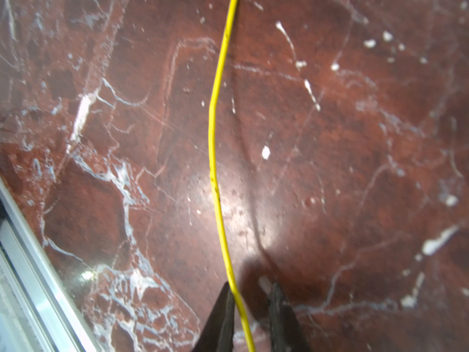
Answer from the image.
> If the hand keeps moving straight where it points, how far until the fingertips are level with the aluminium rail at 21,243? Answer in a sentence.
For the fingertips to be even with the aluminium rail at 21,243, the arm must advance 2.9 inches.
> which way to nudge the arm for the aluminium rail at 21,243, left or right
Answer in a sentence.
To grasp the aluminium rail at 21,243, the jaws have to slide left.
